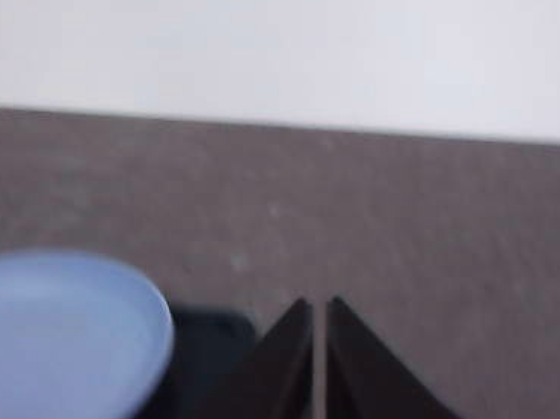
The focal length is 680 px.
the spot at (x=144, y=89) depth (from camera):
771 mm
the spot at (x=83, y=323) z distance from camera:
452 mm
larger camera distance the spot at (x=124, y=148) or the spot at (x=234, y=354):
the spot at (x=124, y=148)
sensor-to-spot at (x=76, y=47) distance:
756 mm
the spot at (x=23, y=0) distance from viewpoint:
736 mm
